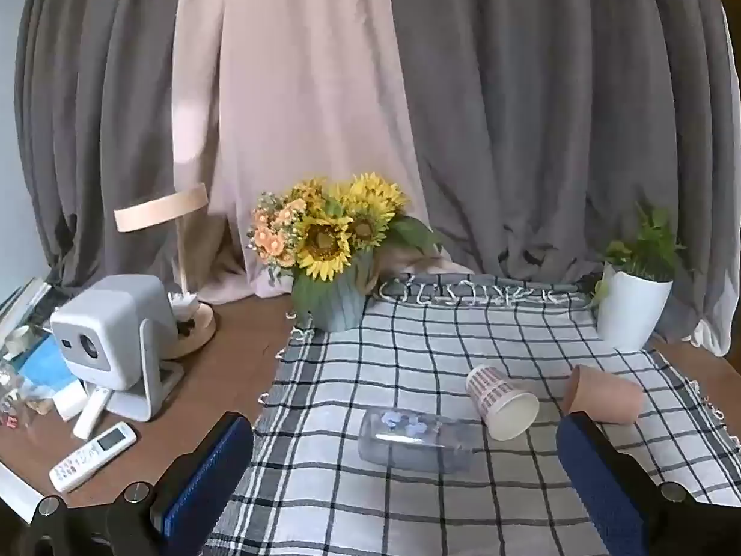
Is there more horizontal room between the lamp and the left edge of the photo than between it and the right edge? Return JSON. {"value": "no"}
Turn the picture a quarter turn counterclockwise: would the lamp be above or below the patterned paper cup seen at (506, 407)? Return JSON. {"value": "below"}
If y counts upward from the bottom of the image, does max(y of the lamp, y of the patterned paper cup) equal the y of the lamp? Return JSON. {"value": "yes"}
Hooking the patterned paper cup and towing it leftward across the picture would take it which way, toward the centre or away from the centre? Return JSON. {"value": "toward the centre"}
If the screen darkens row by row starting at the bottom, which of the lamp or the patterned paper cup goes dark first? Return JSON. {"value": "the patterned paper cup"}
